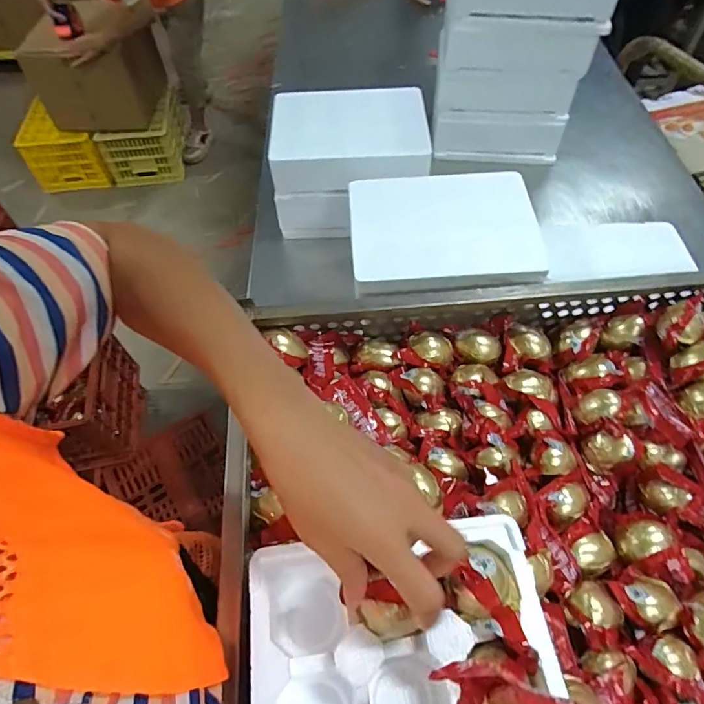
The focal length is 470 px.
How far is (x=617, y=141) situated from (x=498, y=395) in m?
1.008

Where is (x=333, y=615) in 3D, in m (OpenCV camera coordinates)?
(-0.014, 0.208, 0.373)

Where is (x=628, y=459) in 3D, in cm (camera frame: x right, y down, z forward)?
(31.3, 12.2, 51.9)

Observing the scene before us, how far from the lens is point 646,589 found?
1.461ft

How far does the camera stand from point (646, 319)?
1.883ft

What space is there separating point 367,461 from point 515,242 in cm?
60.4

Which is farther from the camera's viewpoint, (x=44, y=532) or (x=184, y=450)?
(x=184, y=450)

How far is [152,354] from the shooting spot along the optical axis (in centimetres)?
164.0

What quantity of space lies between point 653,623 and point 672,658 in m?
0.028

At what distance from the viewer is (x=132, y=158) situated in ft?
7.848

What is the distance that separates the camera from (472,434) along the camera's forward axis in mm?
526

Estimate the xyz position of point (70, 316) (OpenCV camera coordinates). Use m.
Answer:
(-0.184, -0.023, 0.312)

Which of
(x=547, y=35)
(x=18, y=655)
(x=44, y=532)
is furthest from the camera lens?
(x=547, y=35)

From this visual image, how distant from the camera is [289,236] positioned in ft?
3.025

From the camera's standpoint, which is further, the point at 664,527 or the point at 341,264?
the point at 341,264

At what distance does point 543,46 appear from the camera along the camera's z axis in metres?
0.863

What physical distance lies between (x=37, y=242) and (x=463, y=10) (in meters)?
0.847

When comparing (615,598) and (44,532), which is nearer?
(44,532)

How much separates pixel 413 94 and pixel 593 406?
0.658m

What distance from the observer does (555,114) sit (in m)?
0.965

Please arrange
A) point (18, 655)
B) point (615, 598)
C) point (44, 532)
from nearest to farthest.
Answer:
point (18, 655)
point (44, 532)
point (615, 598)

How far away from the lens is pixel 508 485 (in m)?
0.466

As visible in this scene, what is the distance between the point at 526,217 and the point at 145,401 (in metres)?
1.437
